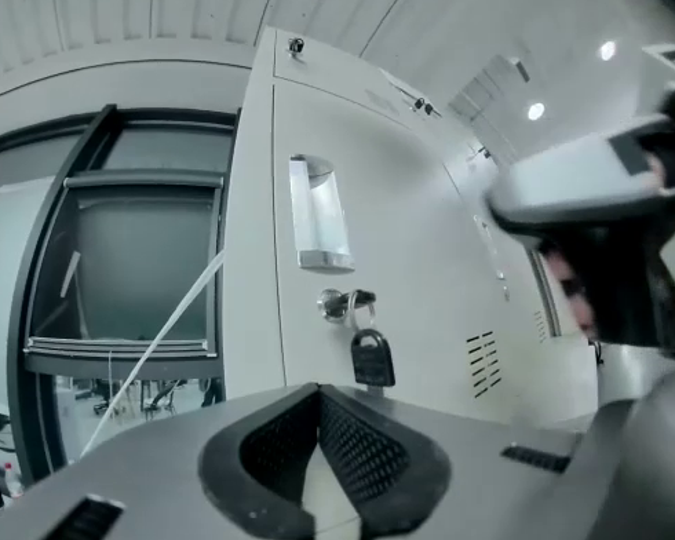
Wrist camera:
depth reading for the pale grey metal locker door located at [422, 252] = 201mm
nearest pick (the spot at [500, 240], the spot at [398, 177]) = the spot at [398, 177]
camera range to the spot at [214, 152] = 1106mm
point-to-point distance the pale grey metal locker door located at [422, 252]–the spot at [214, 152] = 1450mm
camera-to-spot at [248, 157] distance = 147mm
